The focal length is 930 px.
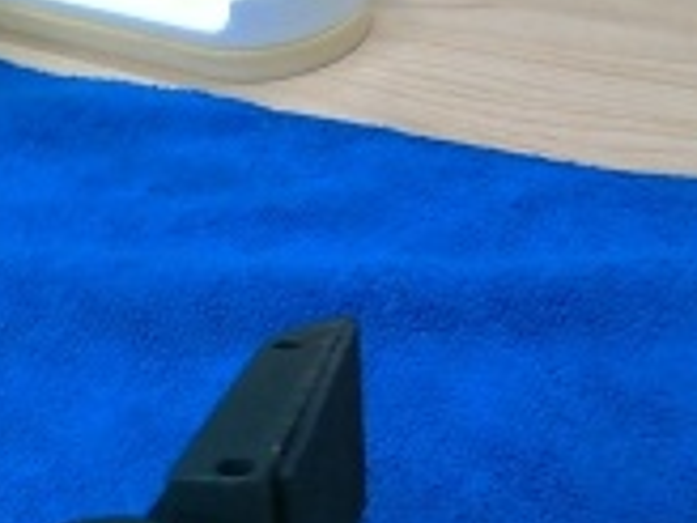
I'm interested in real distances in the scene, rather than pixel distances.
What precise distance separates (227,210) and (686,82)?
134 millimetres

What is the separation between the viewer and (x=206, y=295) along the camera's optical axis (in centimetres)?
21.5

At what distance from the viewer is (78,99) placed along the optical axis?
0.29 metres

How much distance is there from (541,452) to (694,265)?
0.196 feet

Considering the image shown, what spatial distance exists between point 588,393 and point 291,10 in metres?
0.16

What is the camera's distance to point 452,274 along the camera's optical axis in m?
0.21

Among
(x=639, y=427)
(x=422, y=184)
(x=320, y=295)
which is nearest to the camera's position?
(x=639, y=427)

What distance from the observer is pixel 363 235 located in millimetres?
225

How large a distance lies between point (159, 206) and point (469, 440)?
11.2cm

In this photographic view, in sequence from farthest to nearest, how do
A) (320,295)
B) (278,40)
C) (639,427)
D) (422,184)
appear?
(278,40)
(422,184)
(320,295)
(639,427)

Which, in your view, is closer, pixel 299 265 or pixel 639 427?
pixel 639 427

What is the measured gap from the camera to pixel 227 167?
255 mm

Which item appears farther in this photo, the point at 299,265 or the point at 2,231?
the point at 2,231

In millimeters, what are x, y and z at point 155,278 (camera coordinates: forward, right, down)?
(222, -43, 5)

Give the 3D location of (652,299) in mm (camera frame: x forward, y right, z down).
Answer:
(190, 65, 8)

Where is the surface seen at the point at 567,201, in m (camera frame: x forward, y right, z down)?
(0.220, 0.053, -0.014)

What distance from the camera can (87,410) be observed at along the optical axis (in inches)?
7.78

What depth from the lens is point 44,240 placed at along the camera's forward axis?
0.24 m

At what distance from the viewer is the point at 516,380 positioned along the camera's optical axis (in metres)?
0.18

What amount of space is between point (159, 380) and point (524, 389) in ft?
0.25

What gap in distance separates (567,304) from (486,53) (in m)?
0.12

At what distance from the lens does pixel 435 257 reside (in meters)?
0.21
